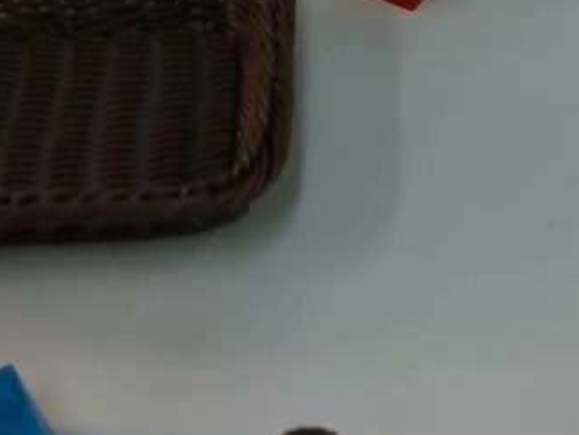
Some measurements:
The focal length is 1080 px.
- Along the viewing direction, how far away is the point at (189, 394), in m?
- About 0.451 m
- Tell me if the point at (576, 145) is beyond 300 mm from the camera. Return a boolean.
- True
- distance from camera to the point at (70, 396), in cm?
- About 45.8 cm
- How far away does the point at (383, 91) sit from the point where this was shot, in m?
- About 0.551 m
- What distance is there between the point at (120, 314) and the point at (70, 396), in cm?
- About 4.2 cm
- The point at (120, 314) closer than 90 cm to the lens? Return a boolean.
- True
